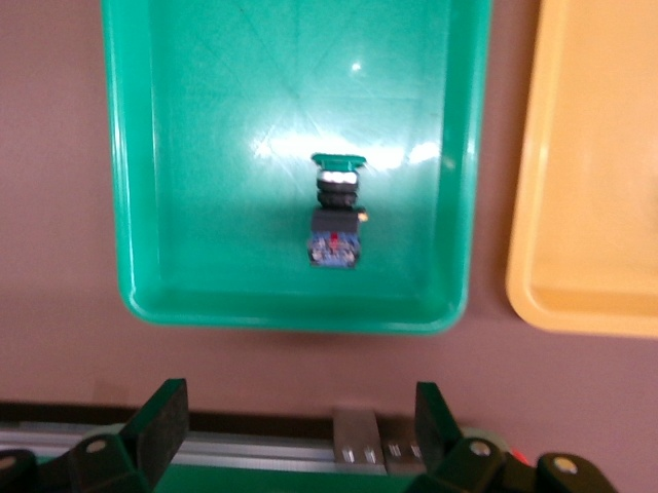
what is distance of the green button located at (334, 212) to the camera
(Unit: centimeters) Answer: 27.1 cm.
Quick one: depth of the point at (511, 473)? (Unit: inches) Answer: 3.9 in.
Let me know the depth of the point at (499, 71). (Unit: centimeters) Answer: 27.9 cm.
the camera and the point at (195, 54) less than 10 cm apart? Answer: No.
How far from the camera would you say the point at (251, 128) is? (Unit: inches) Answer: 11.5 in.
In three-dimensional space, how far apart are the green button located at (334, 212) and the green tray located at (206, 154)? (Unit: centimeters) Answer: 10.8 cm.
